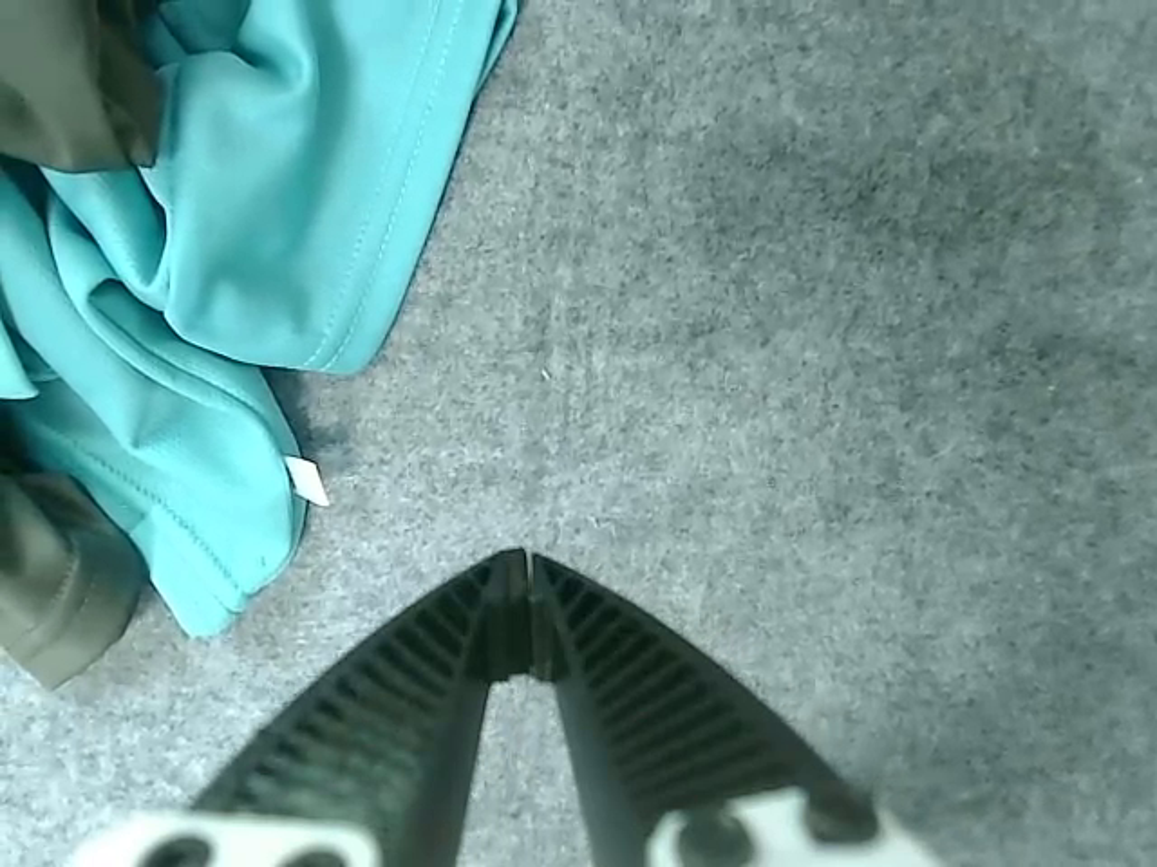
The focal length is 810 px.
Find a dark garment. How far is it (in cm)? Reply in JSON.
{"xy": [53, 596], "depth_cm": 21.5}
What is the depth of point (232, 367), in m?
0.212
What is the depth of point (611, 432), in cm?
22.8
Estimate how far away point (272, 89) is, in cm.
19.0
